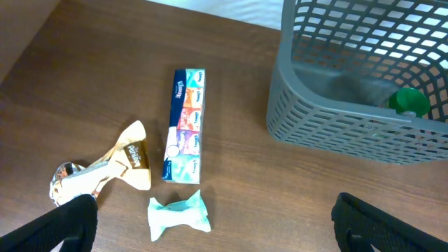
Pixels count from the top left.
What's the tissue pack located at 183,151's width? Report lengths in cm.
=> Roughly 6.9cm.
